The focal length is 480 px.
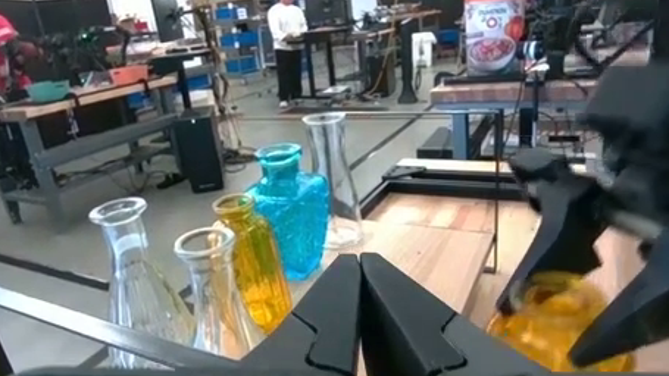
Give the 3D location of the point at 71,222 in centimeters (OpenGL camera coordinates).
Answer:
(-183.0, -24.0, -322.9)

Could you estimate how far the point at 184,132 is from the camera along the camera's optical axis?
136.41 inches

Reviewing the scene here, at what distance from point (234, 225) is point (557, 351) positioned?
0.789ft

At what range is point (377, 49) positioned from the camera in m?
5.405

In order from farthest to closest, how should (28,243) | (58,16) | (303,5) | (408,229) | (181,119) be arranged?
(303,5) > (58,16) > (181,119) > (28,243) > (408,229)

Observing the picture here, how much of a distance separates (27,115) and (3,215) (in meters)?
1.165

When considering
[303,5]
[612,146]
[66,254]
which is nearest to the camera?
[612,146]

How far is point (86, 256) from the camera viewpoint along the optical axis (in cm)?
268.9

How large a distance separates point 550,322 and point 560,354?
0.015 m

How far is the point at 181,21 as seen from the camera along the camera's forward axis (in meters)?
4.710

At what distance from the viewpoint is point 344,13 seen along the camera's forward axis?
17.168 feet

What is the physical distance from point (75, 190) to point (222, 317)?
13.483ft

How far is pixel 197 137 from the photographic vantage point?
3480mm

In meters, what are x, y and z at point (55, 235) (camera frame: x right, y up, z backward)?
(-1.845, -0.315, -3.060)

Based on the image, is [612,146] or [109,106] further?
[109,106]

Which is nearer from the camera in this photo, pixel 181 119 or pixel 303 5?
pixel 181 119

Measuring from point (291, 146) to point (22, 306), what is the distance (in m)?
0.285

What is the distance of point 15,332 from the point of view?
2.024m

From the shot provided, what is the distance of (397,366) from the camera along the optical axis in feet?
0.237

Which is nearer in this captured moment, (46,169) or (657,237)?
(657,237)

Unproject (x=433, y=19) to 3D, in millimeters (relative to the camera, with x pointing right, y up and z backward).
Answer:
(1064, 1831, -5229)

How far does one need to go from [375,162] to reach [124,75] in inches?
77.44

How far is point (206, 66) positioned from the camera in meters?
4.611
